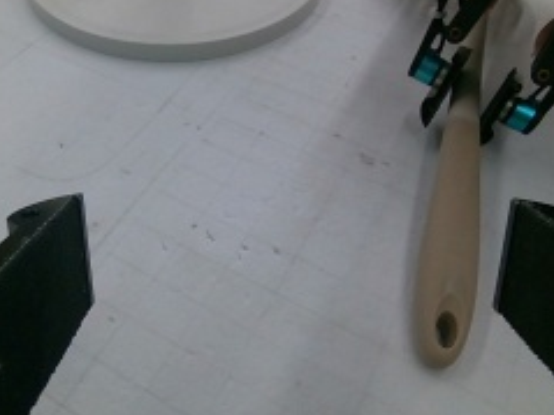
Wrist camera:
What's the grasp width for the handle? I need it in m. 0.021
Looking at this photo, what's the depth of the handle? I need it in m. 0.214
